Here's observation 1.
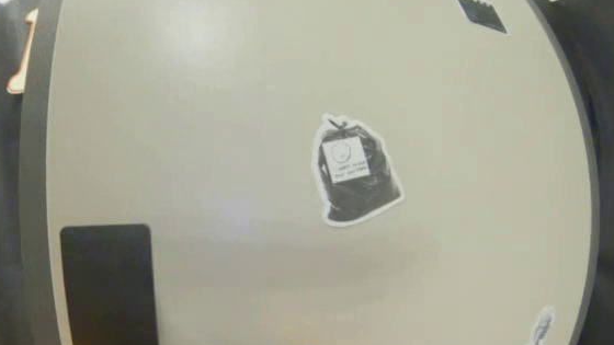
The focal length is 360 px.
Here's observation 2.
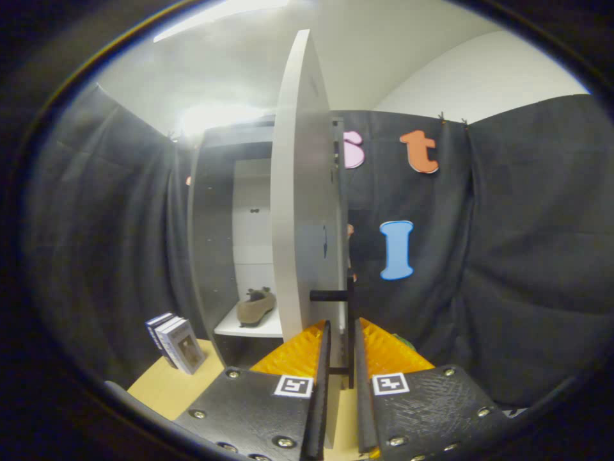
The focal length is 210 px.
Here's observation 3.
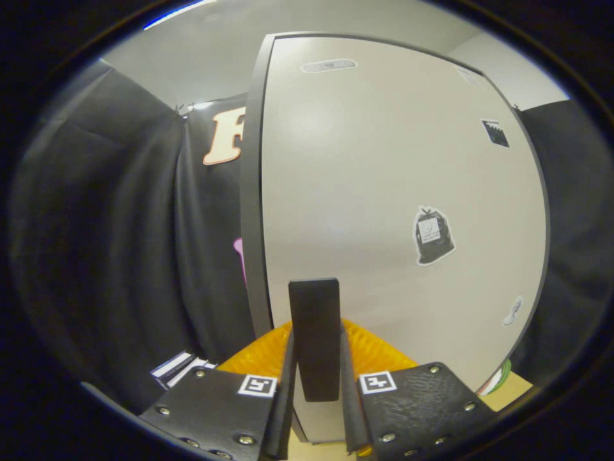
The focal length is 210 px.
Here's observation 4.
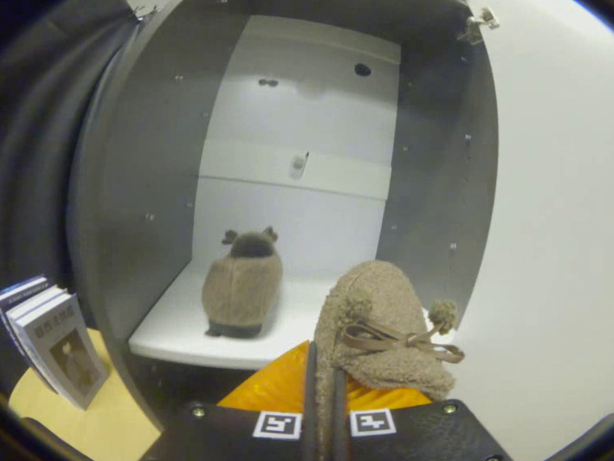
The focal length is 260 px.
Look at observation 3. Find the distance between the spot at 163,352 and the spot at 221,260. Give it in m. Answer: Around 0.480 metres.
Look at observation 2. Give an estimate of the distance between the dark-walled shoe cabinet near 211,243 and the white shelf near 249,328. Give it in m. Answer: Around 0.277 metres.
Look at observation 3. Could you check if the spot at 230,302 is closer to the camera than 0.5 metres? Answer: No.
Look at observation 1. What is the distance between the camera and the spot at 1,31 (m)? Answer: Around 0.610 metres.
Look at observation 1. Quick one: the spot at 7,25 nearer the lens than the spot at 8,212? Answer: No.
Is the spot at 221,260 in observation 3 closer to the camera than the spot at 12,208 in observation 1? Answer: No.
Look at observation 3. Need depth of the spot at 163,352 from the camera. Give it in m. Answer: Around 0.488 metres.
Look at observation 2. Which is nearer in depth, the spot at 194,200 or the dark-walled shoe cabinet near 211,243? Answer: The spot at 194,200.
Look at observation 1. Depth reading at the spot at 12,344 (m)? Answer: Around 0.426 metres.
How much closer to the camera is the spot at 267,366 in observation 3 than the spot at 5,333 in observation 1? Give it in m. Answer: 0.347 metres.
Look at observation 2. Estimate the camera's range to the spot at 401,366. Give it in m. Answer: Around 0.070 metres.
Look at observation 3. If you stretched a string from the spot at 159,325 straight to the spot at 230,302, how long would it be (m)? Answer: Around 0.303 metres.
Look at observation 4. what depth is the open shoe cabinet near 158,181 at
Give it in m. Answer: Around 0.238 metres.
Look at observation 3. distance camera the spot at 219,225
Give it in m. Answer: Around 0.709 metres.
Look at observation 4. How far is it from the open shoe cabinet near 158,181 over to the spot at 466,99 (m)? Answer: Around 0.389 metres.
